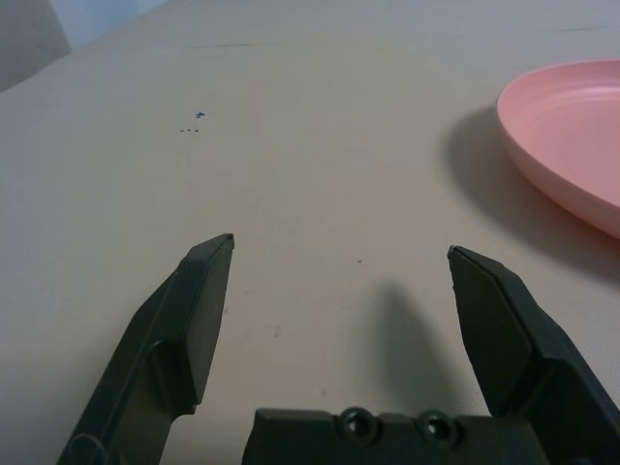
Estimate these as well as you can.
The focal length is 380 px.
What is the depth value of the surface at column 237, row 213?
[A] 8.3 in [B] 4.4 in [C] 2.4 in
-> A
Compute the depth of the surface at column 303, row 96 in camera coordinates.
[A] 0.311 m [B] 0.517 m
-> A
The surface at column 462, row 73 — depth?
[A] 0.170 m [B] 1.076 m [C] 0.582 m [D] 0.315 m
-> D
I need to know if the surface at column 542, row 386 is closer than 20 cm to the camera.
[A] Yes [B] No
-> A
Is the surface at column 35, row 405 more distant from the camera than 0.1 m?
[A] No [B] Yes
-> B
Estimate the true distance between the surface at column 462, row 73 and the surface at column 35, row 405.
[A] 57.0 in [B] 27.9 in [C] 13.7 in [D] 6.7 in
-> C
